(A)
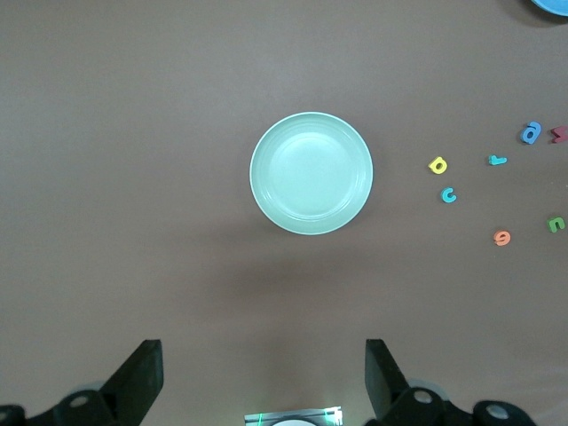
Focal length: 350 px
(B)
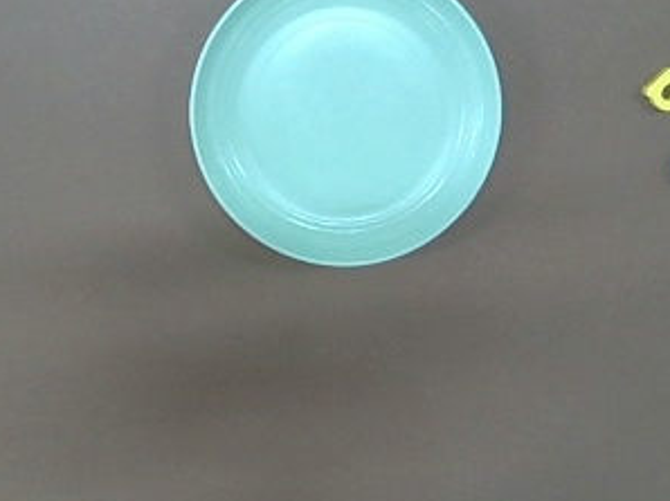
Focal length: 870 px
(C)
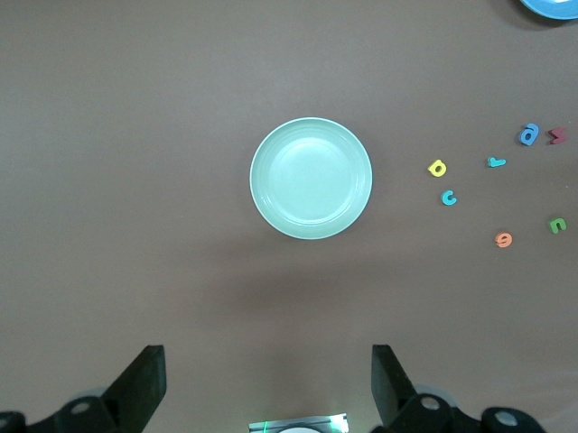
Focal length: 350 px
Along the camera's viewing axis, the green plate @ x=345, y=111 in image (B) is 22in out.
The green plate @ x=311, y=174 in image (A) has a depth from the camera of 22in.
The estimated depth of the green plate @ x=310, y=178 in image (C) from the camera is 23in.
